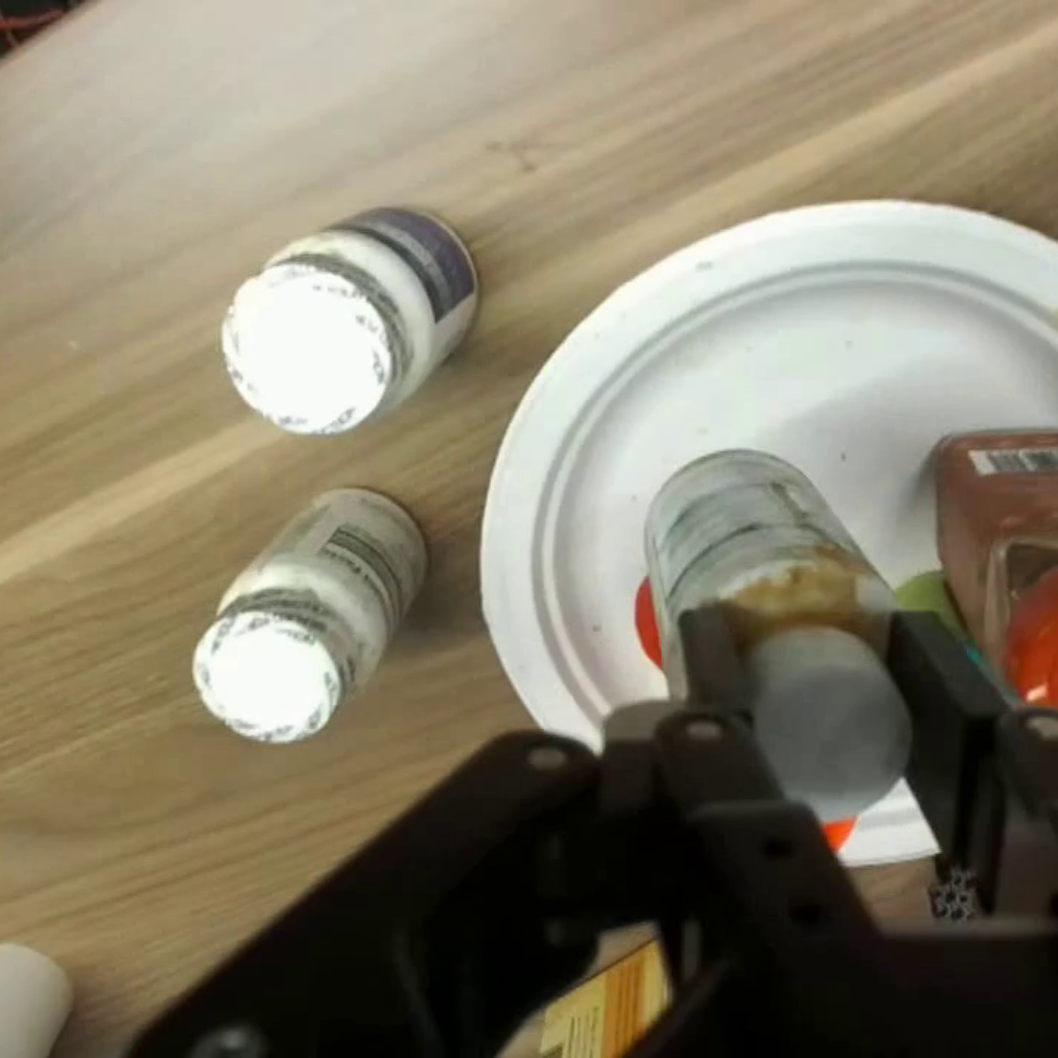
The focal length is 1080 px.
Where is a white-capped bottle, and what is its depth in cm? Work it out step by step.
Position in the image: (316, 600)
Endpoints: (254, 561), (371, 670)
Span in the image = √((371 − 254)² + (670 − 561)²) = 160 px
Real span ≈ 4.4 cm
Depth = focal length × real span / span in the image = 1080 × 4.4 / 160 = 29.7 cm
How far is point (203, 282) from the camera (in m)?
0.326
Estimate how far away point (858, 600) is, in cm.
17.0
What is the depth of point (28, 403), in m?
0.347
